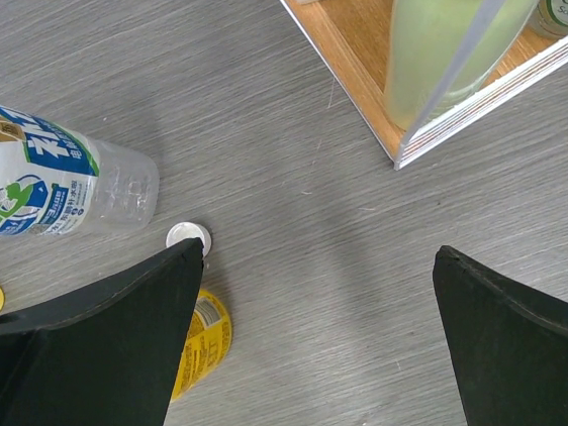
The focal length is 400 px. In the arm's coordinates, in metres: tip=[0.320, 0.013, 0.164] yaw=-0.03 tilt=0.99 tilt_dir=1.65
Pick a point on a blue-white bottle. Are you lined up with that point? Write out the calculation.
Blue-white bottle: pixel (59, 185)
Where the gripper would land if lowered vertically: (350, 250)
Error right in the picture ≈ -0.148 m
Error up in the picture ≈ 0.035 m
Picture right, in the arm's axes = (cos(yaw), sin(yaw)) = (cos(-0.03), sin(-0.03)) = (1.000, -0.030)
Picture up, in the arm's axes = (-sin(yaw), cos(yaw)) = (0.030, 1.000)
Move = error right * picture right + error up * picture up = -0.148 * (1.000, -0.030) + 0.035 * (0.030, 1.000) = (-0.147, 0.039) m
Target = tip + move = (0.320, 0.013) + (-0.147, 0.039) = (0.173, 0.052) m
Distance to move = sqrt((-0.147)^2 + 0.039^2) = 0.152 m
Lined up (within 0.02 m)? 0.152 >= 0.02, so no
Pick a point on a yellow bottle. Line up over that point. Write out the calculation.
Yellow bottle: pixel (200, 352)
Where the gripper would land if lowered vertically: (350, 250)
Error right in the picture ≈ -0.090 m
Error up in the picture ≈ -0.065 m
Picture right, in the arm's axes = (cos(yaw), sin(yaw)) = (cos(-0.03), sin(-0.03)) = (1.000, -0.030)
Picture up, in the arm's axes = (-sin(yaw), cos(yaw)) = (0.030, 1.000)
Move = error right * picture right + error up * picture up = -0.090 * (1.000, -0.030) + (-0.065) * (0.030, 1.000) = (-0.092, -0.062) m
Target = tip + move = (0.320, 0.013) + (-0.092, -0.062) = (0.228, -0.049) m
Distance to move = sqrt((-0.092)^2 + (-0.062)^2) = 0.111 m
Lined up already (within 0.02 m)? 0.111 >= 0.02, so no
